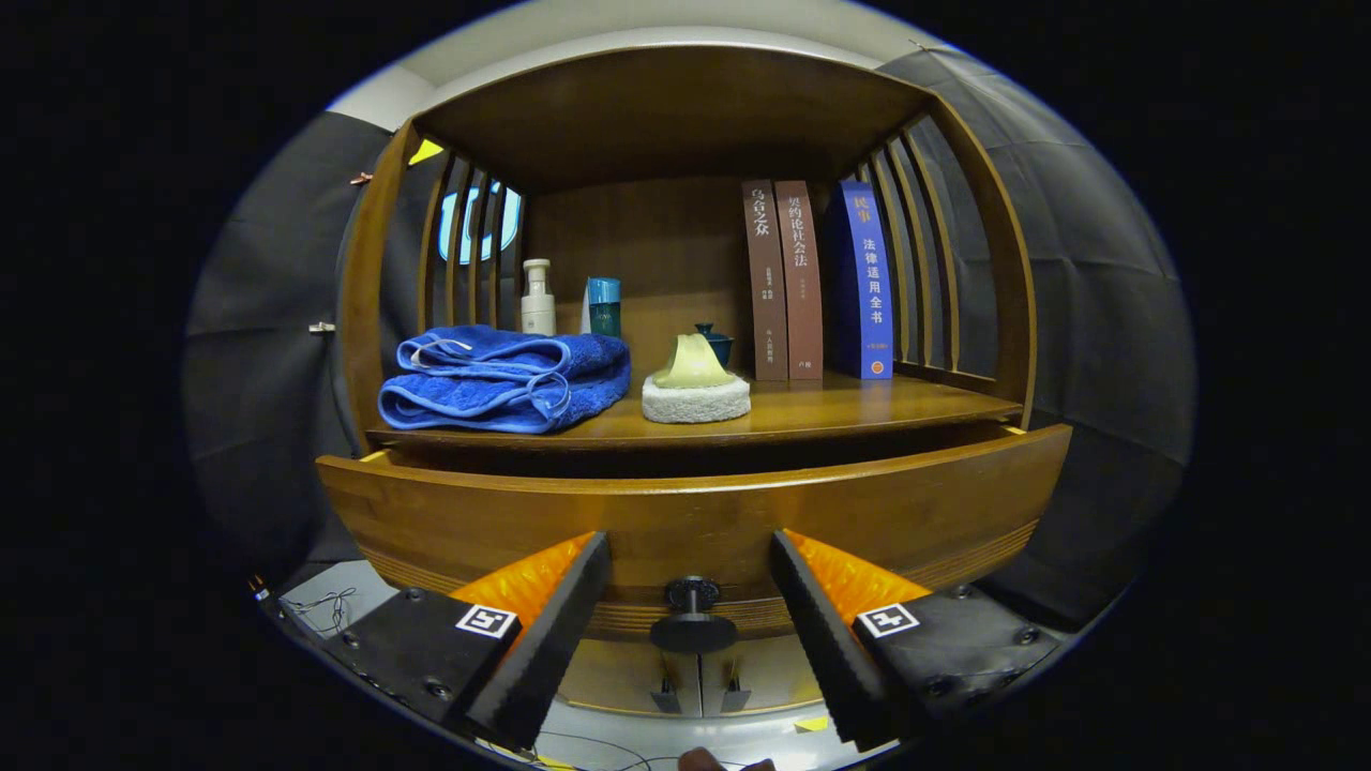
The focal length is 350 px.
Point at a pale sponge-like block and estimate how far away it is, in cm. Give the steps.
Location: (716, 403)
Edge pixels: (642, 398), (749, 398)
Apparent size = 749 − 642 = 107 px
Physical size ≈ 7.0 cm
Depth = focal length × physical size ÷ apparent size = 350 × 7.0 ÷ 107 = 22.9 cm
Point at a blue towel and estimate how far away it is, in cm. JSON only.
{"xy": [521, 392], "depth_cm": 20.0}
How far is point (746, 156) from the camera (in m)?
0.39
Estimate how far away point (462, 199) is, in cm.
27.8
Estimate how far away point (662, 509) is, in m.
0.13
